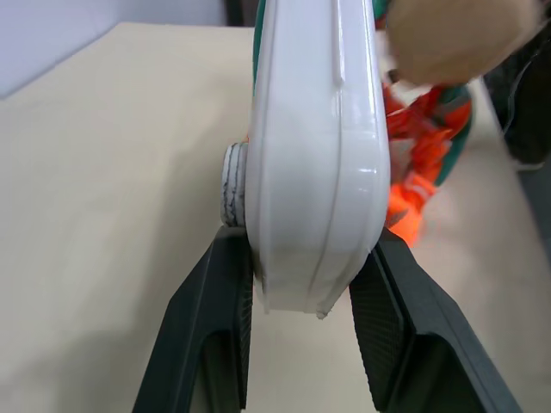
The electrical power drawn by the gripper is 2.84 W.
distance from camera to the point at x=319, y=156?
60 mm
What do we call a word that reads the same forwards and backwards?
A word that reads the same in both directions is called a palindrome.
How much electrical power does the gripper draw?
2.84 W
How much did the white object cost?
The photo can't tell me that.
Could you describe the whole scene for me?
A glossy white object is held up close between two dark gripper fingers above a pale surface. Behind it on the right are blurry bright orange-red and green shapes, with a tan rounded shape near the top. A soft shadow falls on the surface to the left.
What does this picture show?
It shows a close-up of a shiny white object between two dark gripper fingers, with blurry orange-red and green items behind it over a pale surface.
Need depth of pixel x=290, y=50 from the camera.
68 mm
